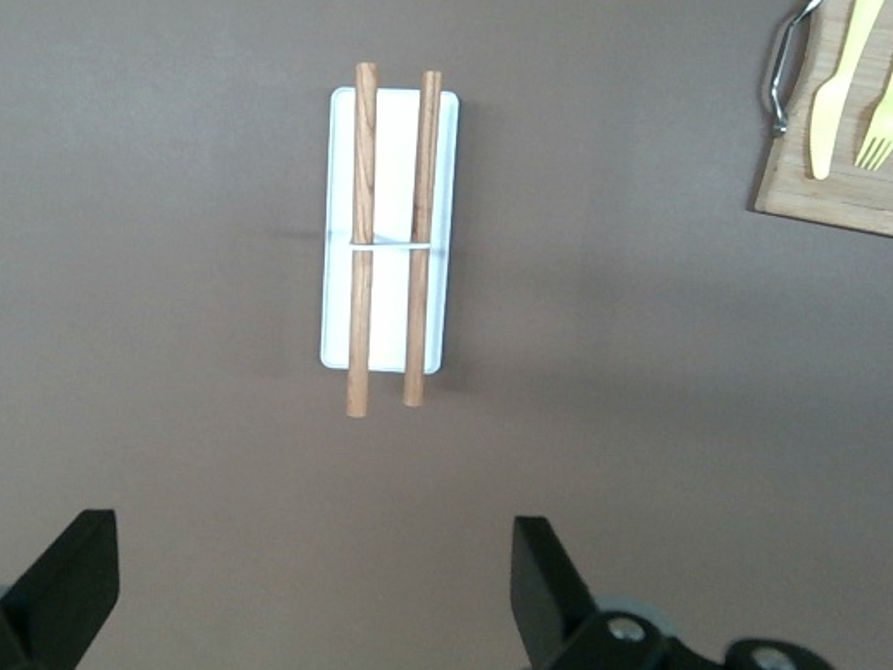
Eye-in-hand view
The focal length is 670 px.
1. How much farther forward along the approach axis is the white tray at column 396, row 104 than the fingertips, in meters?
Approximately 0.404 m.
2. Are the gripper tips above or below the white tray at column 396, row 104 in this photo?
In the photo, the gripper tips are below the white tray at column 396, row 104.
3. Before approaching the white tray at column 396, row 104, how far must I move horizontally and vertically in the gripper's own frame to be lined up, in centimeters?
Move 4.1 cm right and 18.9 cm up.
